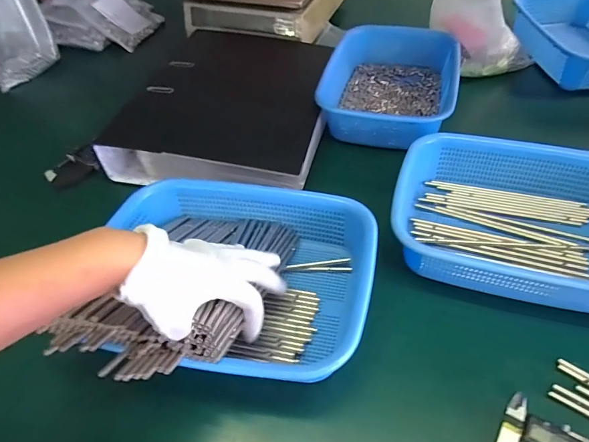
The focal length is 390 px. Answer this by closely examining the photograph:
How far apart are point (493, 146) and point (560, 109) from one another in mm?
338

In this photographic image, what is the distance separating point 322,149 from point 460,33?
327 mm

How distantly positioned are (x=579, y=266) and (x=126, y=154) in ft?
2.016

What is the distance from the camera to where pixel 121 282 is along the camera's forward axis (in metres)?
0.283

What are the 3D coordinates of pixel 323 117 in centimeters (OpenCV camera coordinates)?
(4.6, -15.5, 58.3)

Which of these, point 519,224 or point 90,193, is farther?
point 90,193

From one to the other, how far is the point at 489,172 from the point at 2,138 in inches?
32.63

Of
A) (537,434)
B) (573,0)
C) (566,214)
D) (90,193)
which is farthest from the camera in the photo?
(573,0)

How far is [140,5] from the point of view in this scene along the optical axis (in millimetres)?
924

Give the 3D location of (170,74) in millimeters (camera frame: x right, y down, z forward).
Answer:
(-191, -230, 642)

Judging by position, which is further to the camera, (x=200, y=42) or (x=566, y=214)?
(x=200, y=42)

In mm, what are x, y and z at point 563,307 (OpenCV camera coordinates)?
(271, 87, 365)

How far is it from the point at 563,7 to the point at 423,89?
35.9 cm

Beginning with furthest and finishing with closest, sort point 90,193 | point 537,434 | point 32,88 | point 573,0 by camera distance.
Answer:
point 32,88
point 573,0
point 90,193
point 537,434

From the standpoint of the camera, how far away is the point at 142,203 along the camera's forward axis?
472mm

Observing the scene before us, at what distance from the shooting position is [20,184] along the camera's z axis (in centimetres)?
74.1

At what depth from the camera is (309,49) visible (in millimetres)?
768

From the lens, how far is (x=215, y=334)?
0.318 meters

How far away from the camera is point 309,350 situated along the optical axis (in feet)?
1.279

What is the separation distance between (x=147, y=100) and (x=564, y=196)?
23.28 inches

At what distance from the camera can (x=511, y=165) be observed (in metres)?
0.486

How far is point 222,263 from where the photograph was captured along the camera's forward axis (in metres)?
0.340

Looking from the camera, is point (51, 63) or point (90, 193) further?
point (51, 63)
